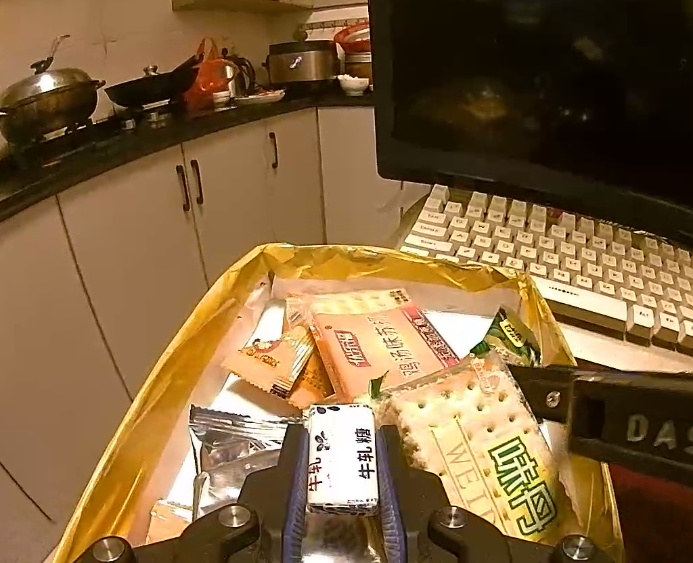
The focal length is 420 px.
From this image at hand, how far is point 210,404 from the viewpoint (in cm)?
20.6

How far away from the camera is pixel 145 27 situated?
1.25m

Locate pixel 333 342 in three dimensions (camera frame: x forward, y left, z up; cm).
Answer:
(17.9, 0.6, -2.6)

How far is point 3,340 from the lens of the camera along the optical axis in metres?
0.59

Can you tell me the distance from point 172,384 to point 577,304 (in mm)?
259

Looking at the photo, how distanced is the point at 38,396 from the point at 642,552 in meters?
0.97

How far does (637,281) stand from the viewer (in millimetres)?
273

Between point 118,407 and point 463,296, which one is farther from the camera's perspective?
point 118,407

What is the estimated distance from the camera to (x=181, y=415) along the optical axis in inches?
7.03

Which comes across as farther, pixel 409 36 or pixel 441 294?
pixel 409 36

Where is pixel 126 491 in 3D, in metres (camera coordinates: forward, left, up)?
(0.131, 0.087, -0.080)

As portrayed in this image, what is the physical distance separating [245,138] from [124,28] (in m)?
0.71

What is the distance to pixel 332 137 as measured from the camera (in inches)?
63.44

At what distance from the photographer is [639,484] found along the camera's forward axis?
156 mm

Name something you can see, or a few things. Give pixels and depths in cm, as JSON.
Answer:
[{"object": "small white nougat candy", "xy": [344, 460], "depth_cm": 10.6}, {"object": "kitchen counter", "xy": [7, 193], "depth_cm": 60.0}, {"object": "gold-rimmed box", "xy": [129, 443], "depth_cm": 13.9}, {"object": "orange cracker pack", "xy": [386, 345], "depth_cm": 17.8}]

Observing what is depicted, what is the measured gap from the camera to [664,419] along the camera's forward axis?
0.06m

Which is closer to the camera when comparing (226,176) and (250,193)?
(226,176)

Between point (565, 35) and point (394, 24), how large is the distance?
0.15m
